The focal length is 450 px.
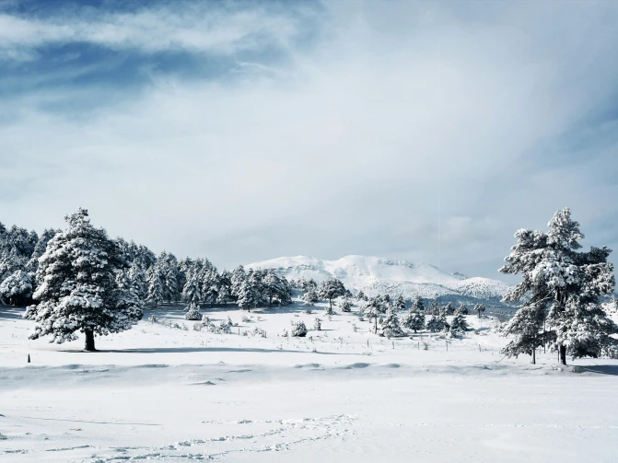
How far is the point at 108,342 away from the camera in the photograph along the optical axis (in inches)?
1642

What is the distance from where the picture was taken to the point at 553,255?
31.5 meters

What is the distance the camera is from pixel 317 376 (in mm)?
29241

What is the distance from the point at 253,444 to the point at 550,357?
36544 mm

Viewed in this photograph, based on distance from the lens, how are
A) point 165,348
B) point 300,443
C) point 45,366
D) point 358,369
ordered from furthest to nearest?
1. point 165,348
2. point 358,369
3. point 45,366
4. point 300,443

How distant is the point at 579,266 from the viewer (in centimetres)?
3257

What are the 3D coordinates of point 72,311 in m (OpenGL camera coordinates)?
(-16.69, -5.67, -32.85)

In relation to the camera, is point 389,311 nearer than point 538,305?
No

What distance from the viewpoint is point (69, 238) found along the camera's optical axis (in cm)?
3475

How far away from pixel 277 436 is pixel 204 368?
15.8 m

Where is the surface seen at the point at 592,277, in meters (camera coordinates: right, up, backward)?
(20.33, -3.30, -31.52)

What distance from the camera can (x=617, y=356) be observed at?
3356 cm

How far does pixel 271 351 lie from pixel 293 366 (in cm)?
848

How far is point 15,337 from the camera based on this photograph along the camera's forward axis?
42.3m

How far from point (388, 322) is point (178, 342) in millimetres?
42253

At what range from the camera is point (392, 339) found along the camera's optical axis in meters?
72.3

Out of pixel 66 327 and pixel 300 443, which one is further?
pixel 66 327

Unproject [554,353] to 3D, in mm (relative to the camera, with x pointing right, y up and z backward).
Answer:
(25616, -12746, -45978)

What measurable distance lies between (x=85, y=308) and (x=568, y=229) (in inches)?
1381

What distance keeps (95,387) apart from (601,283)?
32.2 m

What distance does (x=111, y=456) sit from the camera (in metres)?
9.19

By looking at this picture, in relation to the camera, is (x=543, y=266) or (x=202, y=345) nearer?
(x=543, y=266)

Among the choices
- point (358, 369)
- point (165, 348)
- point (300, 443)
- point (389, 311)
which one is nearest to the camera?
point (300, 443)
